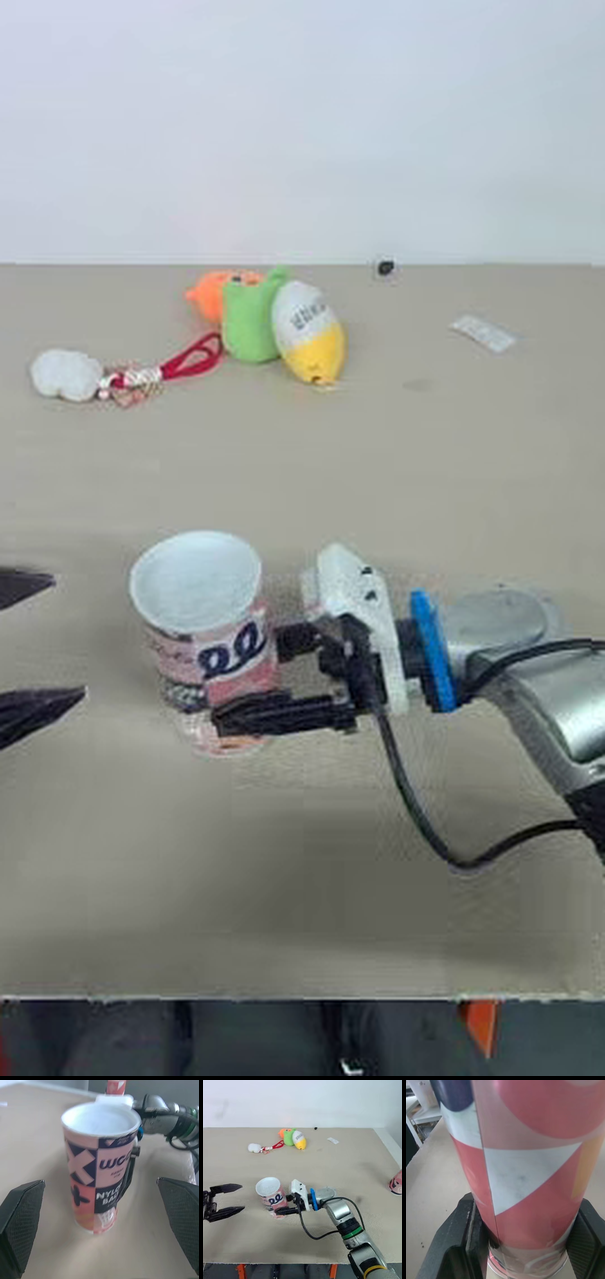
Q1. Which is at less depth: the spot at 166,1204 or the tube near 99,1171?
1. the tube near 99,1171 2. the spot at 166,1204
A1. 2. the spot at 166,1204

Q2. How far off is the spot at 116,1266 from whoever took this picture?
1. 8 inches 2. 4 inches 3. 5 inches 4. 2 inches
A2. 1. 8 inches

Q3. What's the distance from my viewpoint to the spot at 116,1133?
1. 3 inches 2. 5 inches
A3. 2. 5 inches

